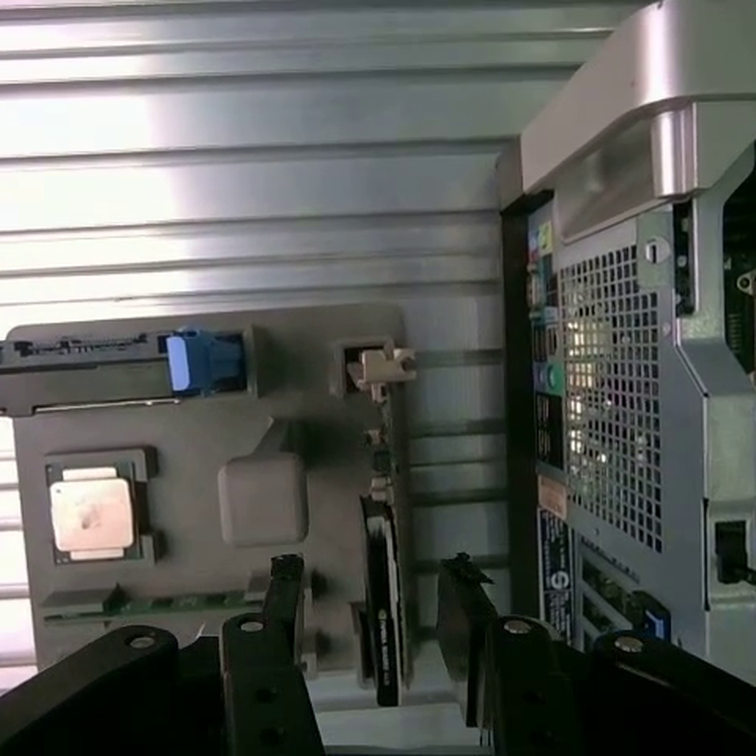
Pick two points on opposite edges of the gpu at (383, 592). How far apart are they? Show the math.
Real span ≈ 9.5 cm
Edge pixels: (381, 501), (386, 705)
Span in pixels = √((386 − 381)² + (705 − 501)²) = 204 px
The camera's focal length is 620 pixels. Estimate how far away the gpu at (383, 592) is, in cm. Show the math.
Distance = focal length × real span ÷ span in pixels = 620 × 9.5 ÷ 204 = 28.9 cm
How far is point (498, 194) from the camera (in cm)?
33.6
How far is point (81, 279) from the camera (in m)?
0.346
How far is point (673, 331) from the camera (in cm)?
20.1
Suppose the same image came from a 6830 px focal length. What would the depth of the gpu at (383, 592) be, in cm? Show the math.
Distance = focal length × real span ÷ span in pixels = 6830 × 9.5 ÷ 204 = 318.1 cm
